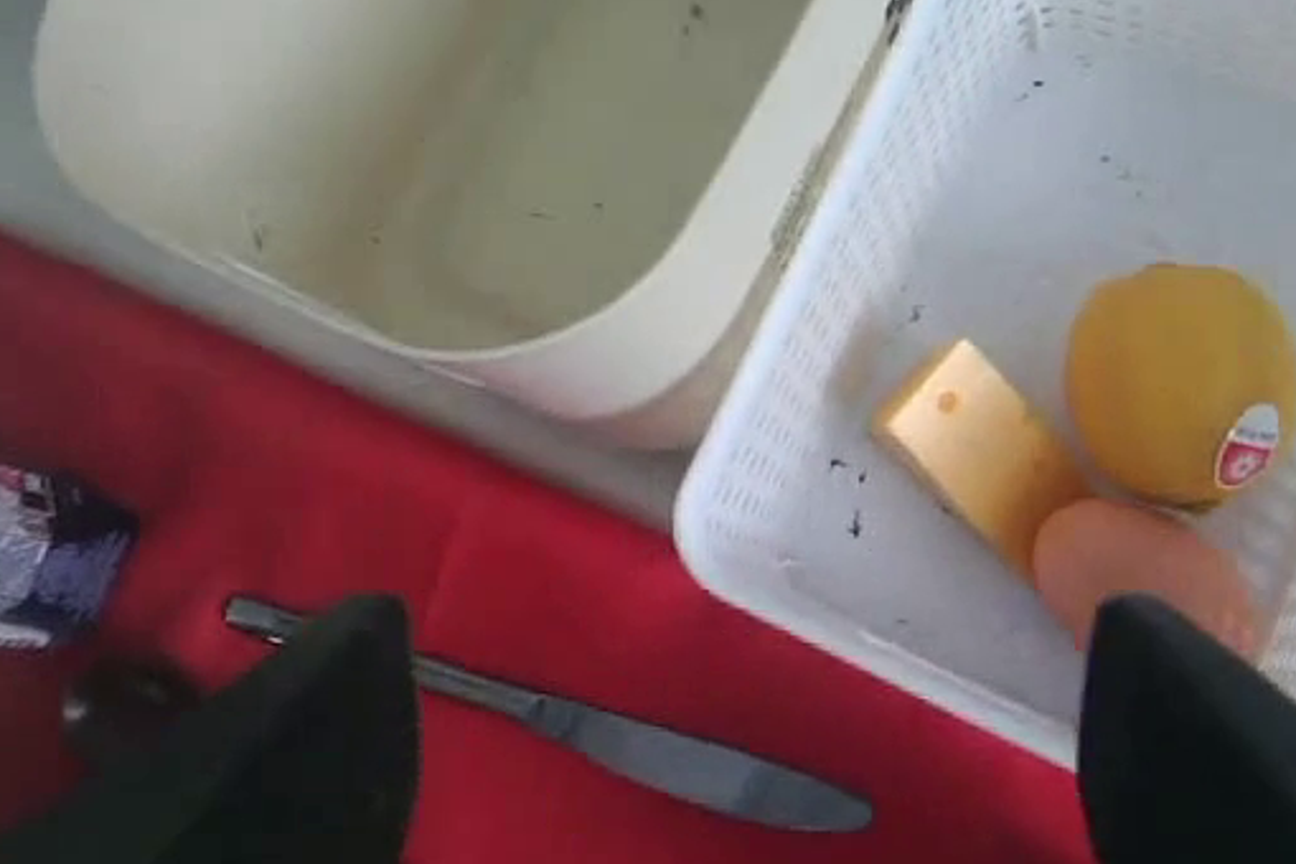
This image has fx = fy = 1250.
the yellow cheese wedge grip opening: 3 centimetres
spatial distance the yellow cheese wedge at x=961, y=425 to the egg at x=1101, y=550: 5 centimetres
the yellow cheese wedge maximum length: 5 centimetres
